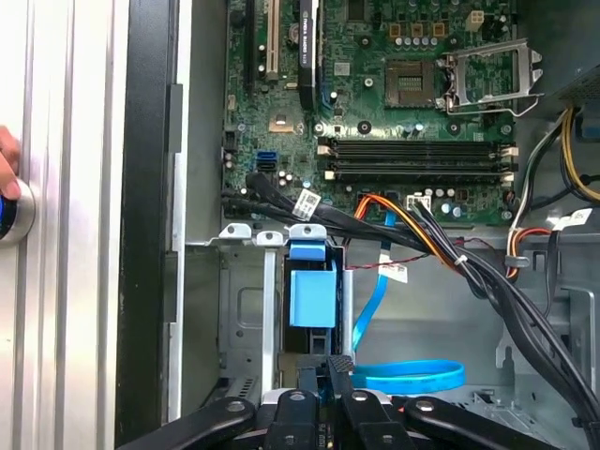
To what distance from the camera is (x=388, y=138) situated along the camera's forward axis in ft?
1.03

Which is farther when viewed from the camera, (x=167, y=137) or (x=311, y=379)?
(x=167, y=137)

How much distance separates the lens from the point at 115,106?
13.72 inches

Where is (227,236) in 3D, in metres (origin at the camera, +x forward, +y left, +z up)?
(0.175, 0.033, -0.003)

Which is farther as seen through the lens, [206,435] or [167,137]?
[167,137]

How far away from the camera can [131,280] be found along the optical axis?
160 mm

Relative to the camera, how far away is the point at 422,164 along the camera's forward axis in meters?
0.30

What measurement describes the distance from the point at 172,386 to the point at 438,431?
11.5 centimetres

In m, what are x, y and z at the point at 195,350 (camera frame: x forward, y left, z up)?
(0.251, 0.069, -0.082)

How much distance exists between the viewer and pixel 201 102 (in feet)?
0.83

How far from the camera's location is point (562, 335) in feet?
1.00

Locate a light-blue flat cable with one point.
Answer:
(412, 377)

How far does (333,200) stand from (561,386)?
195 mm

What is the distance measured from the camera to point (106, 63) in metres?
0.35

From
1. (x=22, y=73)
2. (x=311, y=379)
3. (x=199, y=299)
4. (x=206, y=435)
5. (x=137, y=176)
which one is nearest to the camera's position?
(x=206, y=435)

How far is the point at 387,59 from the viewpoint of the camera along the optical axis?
0.32 metres

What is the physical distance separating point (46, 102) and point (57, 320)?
20.7 cm

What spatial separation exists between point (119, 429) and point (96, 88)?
314 millimetres
